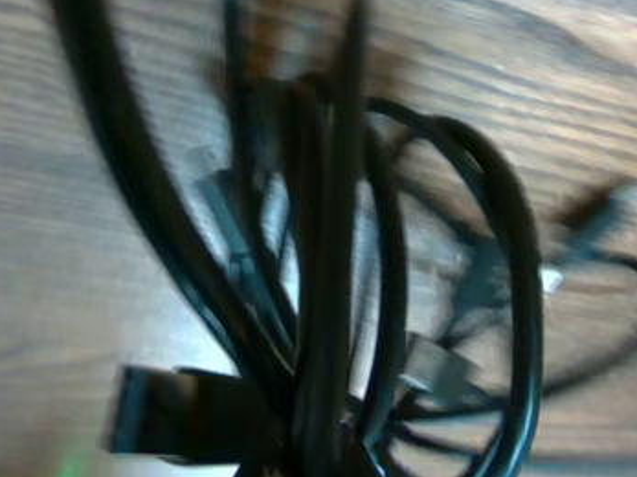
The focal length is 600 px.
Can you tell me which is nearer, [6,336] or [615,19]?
[615,19]

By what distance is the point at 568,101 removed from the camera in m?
0.157

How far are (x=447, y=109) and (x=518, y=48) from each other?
0.023 m

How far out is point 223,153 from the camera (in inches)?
6.61

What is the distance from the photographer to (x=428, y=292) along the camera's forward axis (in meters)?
0.202

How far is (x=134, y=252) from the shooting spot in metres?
0.195

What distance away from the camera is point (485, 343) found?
218mm

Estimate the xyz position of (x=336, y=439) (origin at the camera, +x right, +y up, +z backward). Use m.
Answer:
(0.003, -0.028, -0.083)

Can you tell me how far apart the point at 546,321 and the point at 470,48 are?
112 mm

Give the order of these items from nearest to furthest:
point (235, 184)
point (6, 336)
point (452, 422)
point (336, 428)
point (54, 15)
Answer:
point (336, 428), point (54, 15), point (235, 184), point (6, 336), point (452, 422)

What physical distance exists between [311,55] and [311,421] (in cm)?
9.7

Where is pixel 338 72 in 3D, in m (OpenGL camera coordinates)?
(0.005, 0.040, -0.142)

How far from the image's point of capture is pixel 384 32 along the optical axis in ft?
0.476

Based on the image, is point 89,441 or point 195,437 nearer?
point 195,437

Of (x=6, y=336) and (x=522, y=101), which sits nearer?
(x=522, y=101)

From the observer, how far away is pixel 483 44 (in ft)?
0.482

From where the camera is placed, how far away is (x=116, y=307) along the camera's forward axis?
213 mm

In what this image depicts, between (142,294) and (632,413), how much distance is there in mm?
211

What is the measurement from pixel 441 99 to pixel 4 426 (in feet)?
0.791

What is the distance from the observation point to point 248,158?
156 mm

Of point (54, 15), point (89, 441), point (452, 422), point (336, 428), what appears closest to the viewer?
point (336, 428)

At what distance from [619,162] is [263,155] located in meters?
0.101

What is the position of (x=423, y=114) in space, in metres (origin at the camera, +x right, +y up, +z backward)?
(0.028, 0.033, -0.160)
